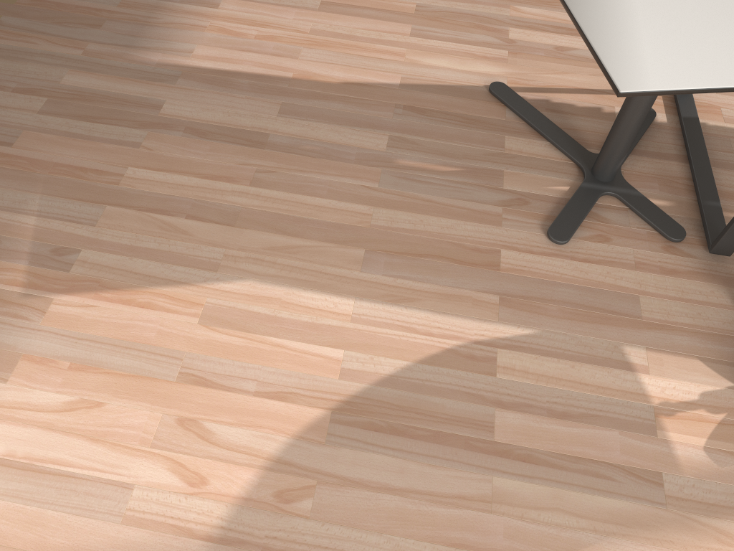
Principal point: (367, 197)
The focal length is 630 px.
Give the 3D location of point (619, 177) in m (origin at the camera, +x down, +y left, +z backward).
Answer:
(-0.07, -0.87, -2.16)

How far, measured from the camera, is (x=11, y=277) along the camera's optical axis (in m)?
1.81

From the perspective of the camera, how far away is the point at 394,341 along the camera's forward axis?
174cm

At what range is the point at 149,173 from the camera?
2089 mm

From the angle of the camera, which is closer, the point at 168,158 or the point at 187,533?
the point at 187,533

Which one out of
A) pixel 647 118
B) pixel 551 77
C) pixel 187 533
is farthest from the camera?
pixel 551 77

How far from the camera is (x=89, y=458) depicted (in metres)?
1.51

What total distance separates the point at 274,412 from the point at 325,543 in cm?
33

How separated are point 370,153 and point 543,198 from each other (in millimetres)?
608

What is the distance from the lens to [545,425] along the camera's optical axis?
162cm

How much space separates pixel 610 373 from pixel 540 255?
15.9 inches

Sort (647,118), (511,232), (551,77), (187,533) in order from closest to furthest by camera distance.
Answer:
1. (187,533)
2. (511,232)
3. (647,118)
4. (551,77)

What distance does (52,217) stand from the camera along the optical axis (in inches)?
77.0

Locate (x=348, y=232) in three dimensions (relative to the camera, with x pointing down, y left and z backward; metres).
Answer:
(0.11, 0.06, -1.98)

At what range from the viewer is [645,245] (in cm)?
201

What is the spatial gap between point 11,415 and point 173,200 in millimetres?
747

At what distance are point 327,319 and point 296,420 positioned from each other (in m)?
0.30

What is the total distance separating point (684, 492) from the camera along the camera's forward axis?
5.01ft

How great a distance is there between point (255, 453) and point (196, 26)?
177cm

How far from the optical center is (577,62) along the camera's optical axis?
8.51ft

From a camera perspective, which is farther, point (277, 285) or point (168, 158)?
point (168, 158)

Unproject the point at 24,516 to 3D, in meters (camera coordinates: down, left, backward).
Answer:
(0.72, 0.77, -1.42)

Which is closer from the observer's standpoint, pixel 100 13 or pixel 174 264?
pixel 174 264
